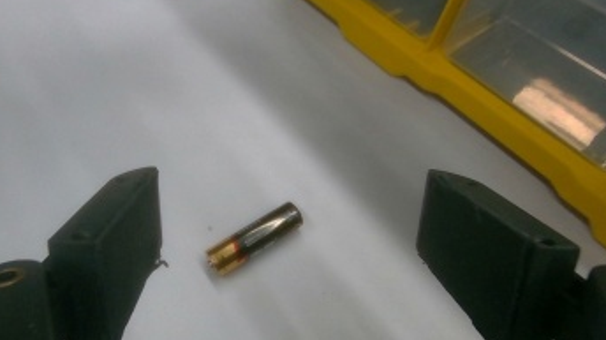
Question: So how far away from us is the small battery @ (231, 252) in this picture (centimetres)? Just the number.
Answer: 17.6

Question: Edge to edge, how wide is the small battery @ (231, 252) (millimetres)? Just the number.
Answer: 13

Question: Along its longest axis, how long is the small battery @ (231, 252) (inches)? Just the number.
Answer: 2.0

